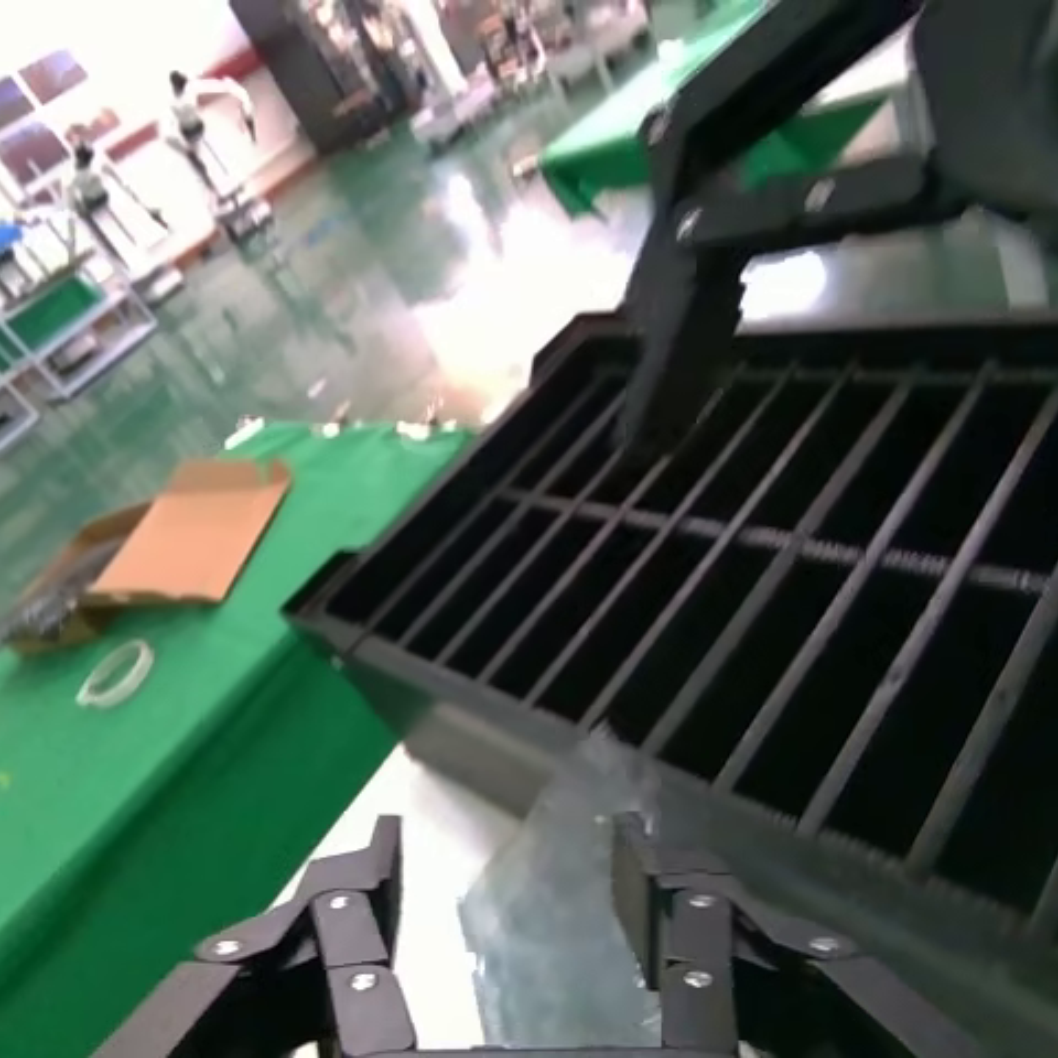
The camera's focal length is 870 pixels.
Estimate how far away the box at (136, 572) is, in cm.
115.4
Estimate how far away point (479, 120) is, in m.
6.096
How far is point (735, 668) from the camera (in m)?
0.398
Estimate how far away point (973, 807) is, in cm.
30.9
